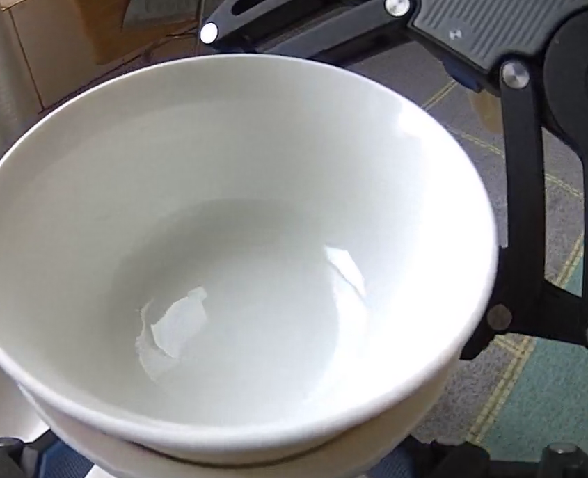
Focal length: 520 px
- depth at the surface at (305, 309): 13.7 cm
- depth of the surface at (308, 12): 16.1 cm
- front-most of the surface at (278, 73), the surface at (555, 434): the surface at (278, 73)
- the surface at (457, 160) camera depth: 11.2 cm
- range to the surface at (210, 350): 13.0 cm
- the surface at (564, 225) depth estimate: 30.9 cm
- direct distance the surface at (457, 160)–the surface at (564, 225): 24.4 cm
